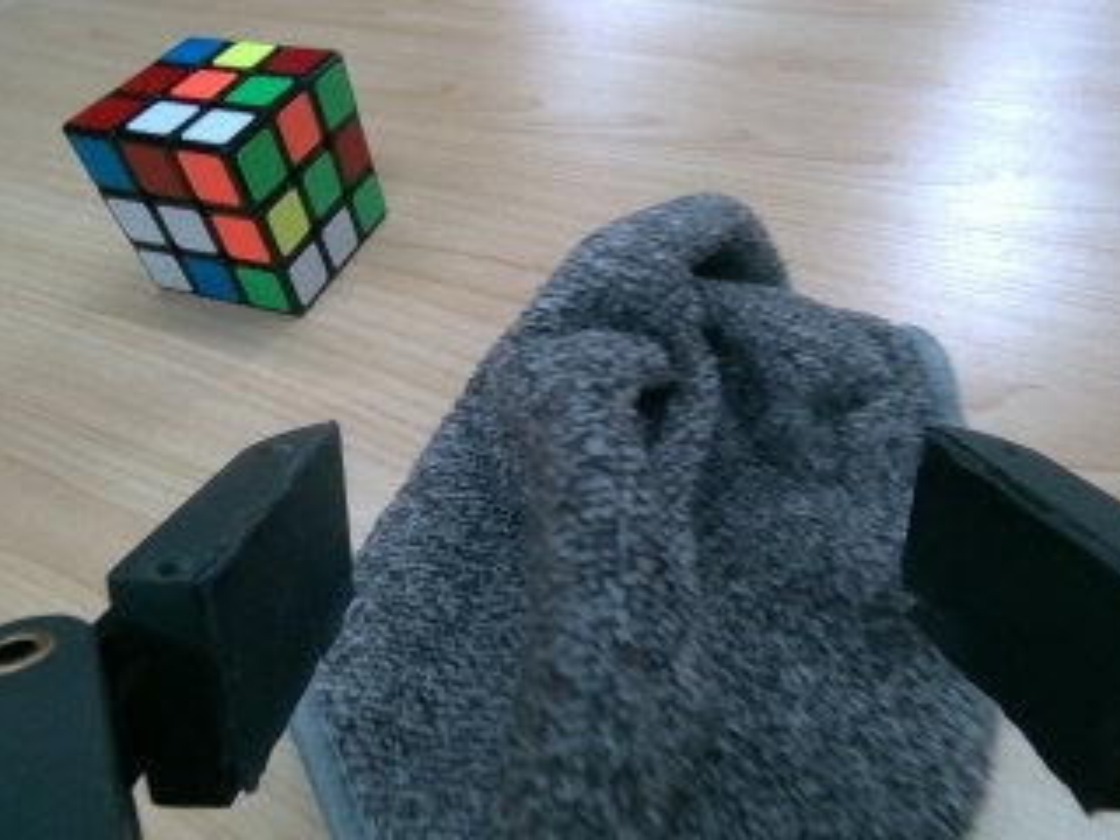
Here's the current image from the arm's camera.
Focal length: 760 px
- Suppose the picture is rotated 270 degrees counterclockwise. Is the cube @ (225, 152) then in the top or bottom half?
a: top
b: bottom
- a
- Suppose the image is cut in two down the middle and only the left piece is saved. Is the cube @ (225, 152) in the saved piece?
a: yes
b: no
- a
